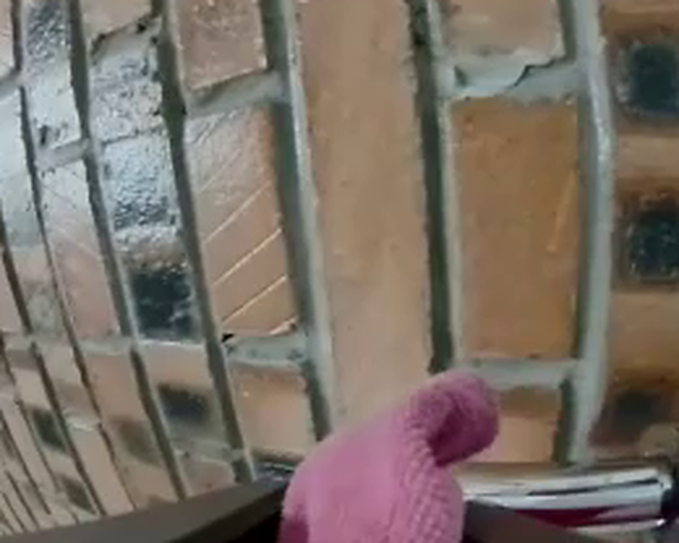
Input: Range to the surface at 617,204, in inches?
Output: About 5.4 in.
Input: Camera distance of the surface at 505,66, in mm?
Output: About 137 mm.
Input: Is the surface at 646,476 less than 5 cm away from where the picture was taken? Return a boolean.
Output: False
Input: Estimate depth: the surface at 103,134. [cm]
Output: About 19.3 cm.
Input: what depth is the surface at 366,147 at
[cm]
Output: About 16.0 cm.
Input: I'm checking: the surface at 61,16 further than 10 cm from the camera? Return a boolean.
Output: True
